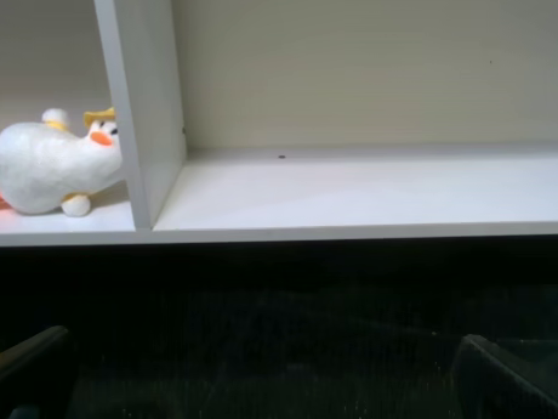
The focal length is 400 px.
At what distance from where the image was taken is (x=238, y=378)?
0.288 metres

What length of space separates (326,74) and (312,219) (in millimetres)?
198

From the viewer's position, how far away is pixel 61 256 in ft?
1.406

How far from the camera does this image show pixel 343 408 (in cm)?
26.8

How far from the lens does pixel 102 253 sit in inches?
16.97

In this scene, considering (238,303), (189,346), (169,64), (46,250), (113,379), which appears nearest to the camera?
(113,379)

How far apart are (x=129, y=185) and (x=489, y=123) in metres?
0.419

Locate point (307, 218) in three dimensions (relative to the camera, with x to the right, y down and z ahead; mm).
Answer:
(23, 7, 331)

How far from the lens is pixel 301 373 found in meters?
0.292

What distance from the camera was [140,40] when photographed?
297 millimetres

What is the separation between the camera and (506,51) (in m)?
0.447

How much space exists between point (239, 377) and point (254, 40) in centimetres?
33.2

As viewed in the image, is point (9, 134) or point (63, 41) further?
point (63, 41)

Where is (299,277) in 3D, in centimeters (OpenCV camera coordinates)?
(1.9, 6.7, 38.9)

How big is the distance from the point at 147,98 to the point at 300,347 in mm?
232

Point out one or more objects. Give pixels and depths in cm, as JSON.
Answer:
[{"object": "shelf", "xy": [137, 102], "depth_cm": 29.1}, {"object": "white duck", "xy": [61, 169], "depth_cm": 31.5}]

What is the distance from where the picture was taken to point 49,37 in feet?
1.304

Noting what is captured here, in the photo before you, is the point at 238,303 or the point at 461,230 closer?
the point at 461,230
